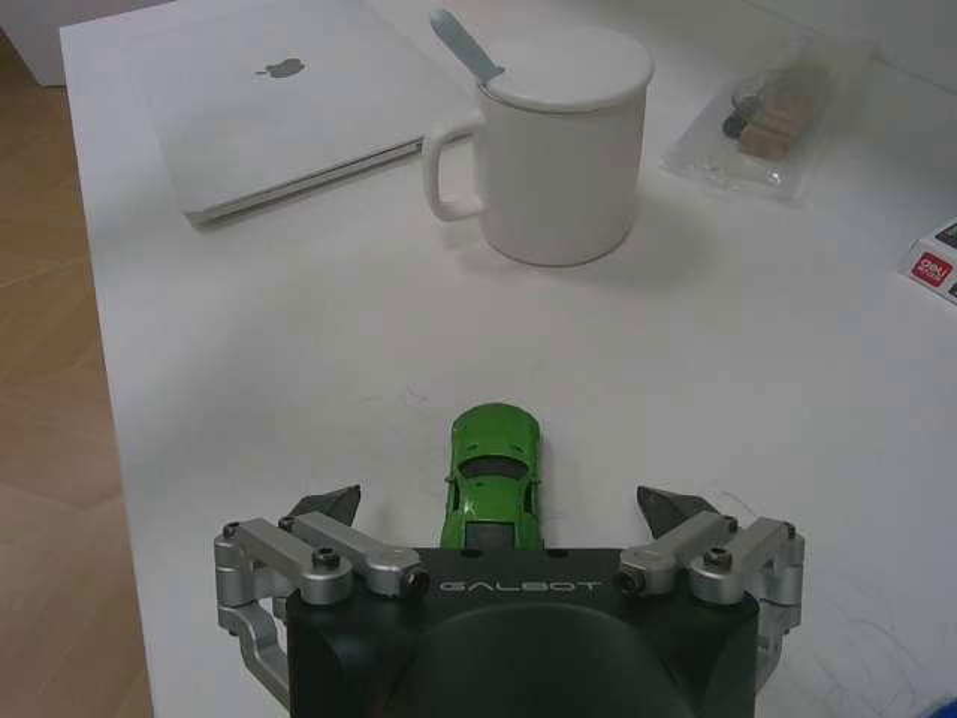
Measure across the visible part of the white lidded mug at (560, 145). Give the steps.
Physical span ≈ 10.0 cm
Edge pixels: (444, 134), (641, 154)
Apparent span = √((641 − 444)² + (154 − 134)²) = 198 px
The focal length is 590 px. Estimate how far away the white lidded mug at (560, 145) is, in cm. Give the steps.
Distance from the camera = focal length × physical span / apparent span = 590 × 10.0 / 198 = 29.8 cm
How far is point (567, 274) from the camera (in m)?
0.324
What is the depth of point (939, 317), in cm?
28.8
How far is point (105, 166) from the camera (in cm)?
42.4
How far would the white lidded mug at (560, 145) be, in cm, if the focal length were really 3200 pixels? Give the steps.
Distance from the camera = focal length × physical span / apparent span = 3200 × 10.0 / 198 = 161.6 cm
